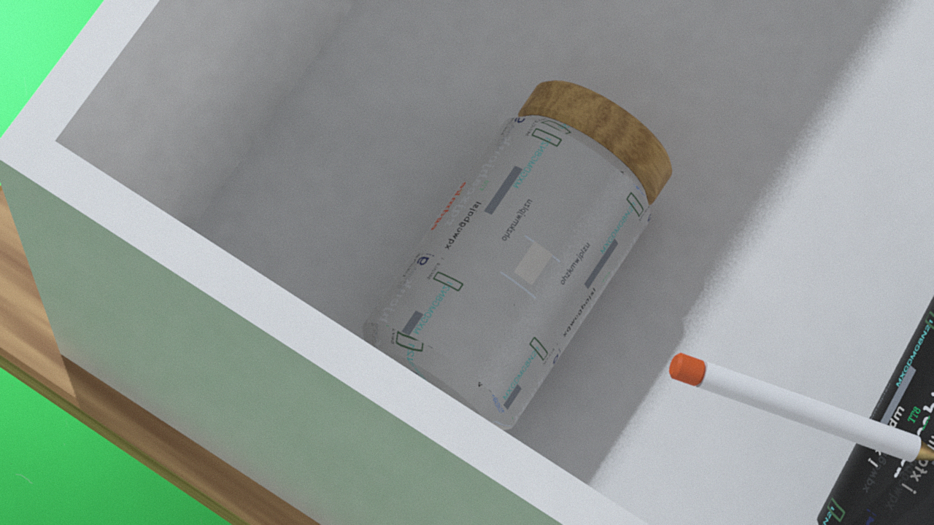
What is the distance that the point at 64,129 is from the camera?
747mm

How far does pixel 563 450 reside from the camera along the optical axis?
951 mm

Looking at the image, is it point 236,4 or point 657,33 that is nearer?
point 236,4

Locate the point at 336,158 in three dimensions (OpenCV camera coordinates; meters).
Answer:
(-0.047, -0.037, 0.977)

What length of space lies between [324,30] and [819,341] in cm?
20.8

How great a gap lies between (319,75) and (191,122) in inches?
4.64

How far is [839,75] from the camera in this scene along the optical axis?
99.6 cm

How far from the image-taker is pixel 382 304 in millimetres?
917

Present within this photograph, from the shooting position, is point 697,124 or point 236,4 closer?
point 236,4

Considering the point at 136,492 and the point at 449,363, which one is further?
the point at 136,492

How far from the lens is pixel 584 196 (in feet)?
3.001

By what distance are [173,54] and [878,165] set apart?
0.298 meters

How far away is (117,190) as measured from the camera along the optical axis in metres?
0.742

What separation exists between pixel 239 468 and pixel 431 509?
0.491 ft

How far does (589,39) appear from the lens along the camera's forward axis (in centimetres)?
99.5

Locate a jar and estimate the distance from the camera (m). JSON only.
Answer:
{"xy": [522, 250], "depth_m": 0.907}

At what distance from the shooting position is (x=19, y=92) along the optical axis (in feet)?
5.610

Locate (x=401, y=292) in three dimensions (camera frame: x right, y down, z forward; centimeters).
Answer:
(-2.2, 1.0, 91.2)
